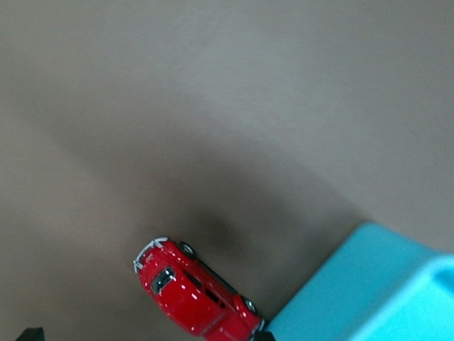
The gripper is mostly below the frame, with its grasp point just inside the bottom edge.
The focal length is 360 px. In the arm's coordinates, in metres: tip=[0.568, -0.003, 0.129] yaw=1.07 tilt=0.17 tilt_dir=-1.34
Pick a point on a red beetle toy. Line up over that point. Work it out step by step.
Red beetle toy: pixel (196, 296)
Where the gripper would land: (178, 256)
Error right in the image ≈ 0.015 m
Error up in the image ≈ -0.025 m
Image right, in the arm's axes = (cos(yaw), sin(yaw)) = (cos(1.07), sin(1.07)) = (0.480, 0.877)
Image up, in the arm's axes = (-sin(yaw), cos(yaw)) = (-0.877, 0.480)
Move = error right * image right + error up * image up = 0.015 * (0.480, 0.877) + (-0.025) * (-0.877, 0.480) = (0.029, 0.001) m
Goal = tip + move = (0.568, -0.003) + (0.029, 0.001) = (0.597, -0.002) m
Distance to move = sqrt(0.029^2 + 0.001^2) = 0.029 m
Lined up before the move (within 0.02 m)? 0.029 >= 0.02, so no
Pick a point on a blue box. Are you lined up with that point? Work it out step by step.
Blue box: pixel (357, 310)
Where the gripper would land: (178, 256)
Error right in the image ≈ 0.109 m
Error up in the image ≈ -0.007 m
Image right, in the arm's axes = (cos(yaw), sin(yaw)) = (cos(1.07), sin(1.07)) = (0.480, 0.877)
Image up, in the arm's axes = (-sin(yaw), cos(yaw)) = (-0.877, 0.480)
Move = error right * image right + error up * image up = 0.109 * (0.480, 0.877) + (-0.007) * (-0.877, 0.480) = (0.058, 0.092) m
Goal = tip + move = (0.568, -0.003) + (0.058, 0.092) = (0.626, 0.089) m
Distance to move = sqrt(0.058^2 + 0.092^2) = 0.109 m
Lined up (within 0.02 m)? 0.109 >= 0.02, so no
